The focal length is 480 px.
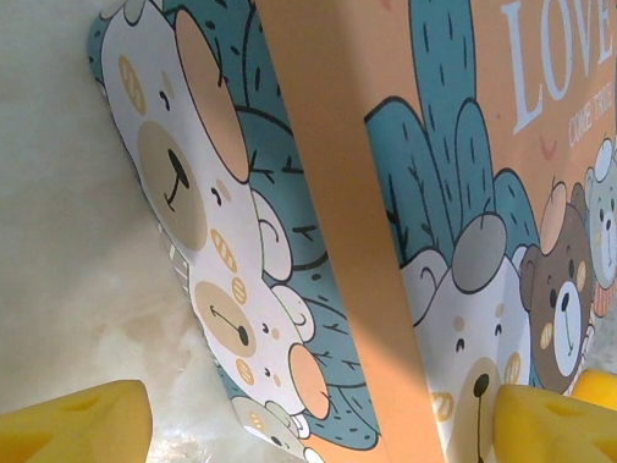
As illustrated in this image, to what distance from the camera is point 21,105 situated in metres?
0.097

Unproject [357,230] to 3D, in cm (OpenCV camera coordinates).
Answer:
(0.7, 0.0, 6.4)

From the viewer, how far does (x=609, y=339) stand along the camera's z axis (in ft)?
1.573

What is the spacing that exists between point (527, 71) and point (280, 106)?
0.053m

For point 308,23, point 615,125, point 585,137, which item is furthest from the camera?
point 615,125

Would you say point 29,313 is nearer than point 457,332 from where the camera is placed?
No

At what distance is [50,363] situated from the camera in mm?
103

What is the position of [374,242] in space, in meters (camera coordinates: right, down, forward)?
(0.009, 0.001, 0.063)

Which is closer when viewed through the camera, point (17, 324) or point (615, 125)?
point (17, 324)

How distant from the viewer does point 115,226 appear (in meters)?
0.112

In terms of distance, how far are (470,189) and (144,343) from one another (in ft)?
0.282

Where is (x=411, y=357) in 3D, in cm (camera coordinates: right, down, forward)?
(1.4, 1.8, 6.7)

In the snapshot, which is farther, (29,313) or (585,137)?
(585,137)

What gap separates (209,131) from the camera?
0.080 metres

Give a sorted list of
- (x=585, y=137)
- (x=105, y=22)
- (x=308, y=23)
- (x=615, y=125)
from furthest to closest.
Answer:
1. (x=615, y=125)
2. (x=585, y=137)
3. (x=105, y=22)
4. (x=308, y=23)

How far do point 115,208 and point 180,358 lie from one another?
0.042 meters

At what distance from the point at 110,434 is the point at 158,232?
5.3 centimetres

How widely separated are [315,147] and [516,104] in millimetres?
45

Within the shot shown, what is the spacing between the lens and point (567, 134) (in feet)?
0.369

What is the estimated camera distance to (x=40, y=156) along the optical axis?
0.327 feet

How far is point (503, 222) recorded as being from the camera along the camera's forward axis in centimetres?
8.5

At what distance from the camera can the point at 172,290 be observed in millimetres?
123

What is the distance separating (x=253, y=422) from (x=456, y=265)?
0.284ft
